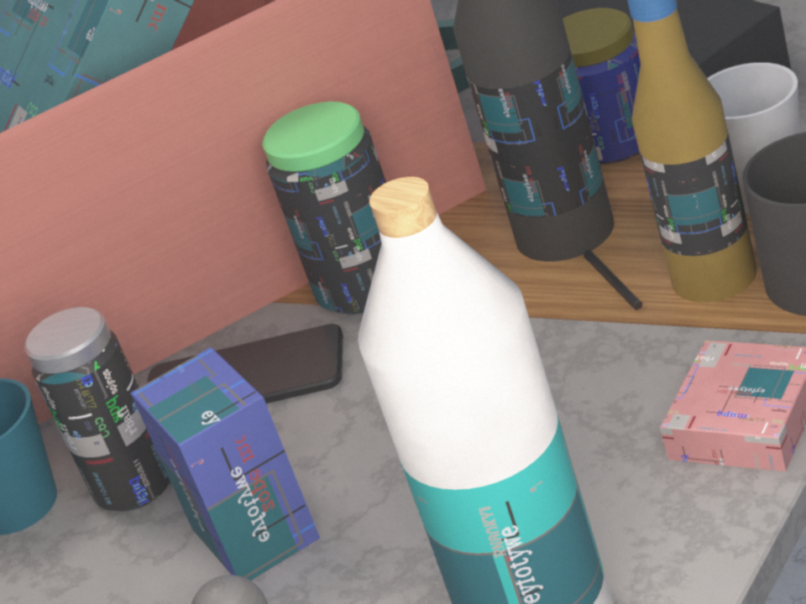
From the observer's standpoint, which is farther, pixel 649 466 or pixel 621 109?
pixel 621 109

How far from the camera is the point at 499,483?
994mm

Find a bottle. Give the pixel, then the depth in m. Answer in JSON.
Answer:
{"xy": [688, 162], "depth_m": 1.262}

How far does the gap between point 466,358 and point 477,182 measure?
583 millimetres

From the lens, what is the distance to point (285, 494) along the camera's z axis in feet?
3.97

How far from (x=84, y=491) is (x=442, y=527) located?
1.346ft

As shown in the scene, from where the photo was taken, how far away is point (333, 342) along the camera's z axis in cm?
140.0

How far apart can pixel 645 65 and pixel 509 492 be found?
367mm

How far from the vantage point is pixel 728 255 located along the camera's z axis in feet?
4.29

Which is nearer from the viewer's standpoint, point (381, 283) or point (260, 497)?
point (381, 283)

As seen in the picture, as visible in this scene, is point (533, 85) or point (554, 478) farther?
point (533, 85)

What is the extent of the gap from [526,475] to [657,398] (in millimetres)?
283

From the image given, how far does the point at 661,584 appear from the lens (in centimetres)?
112.2

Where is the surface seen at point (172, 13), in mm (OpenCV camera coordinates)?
(-171, -215, 1426)

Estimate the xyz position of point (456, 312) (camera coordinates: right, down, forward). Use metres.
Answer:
(0.026, 0.005, 0.949)

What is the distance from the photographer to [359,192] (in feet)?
4.52

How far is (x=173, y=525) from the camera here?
4.240 feet

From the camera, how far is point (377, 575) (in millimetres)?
1196
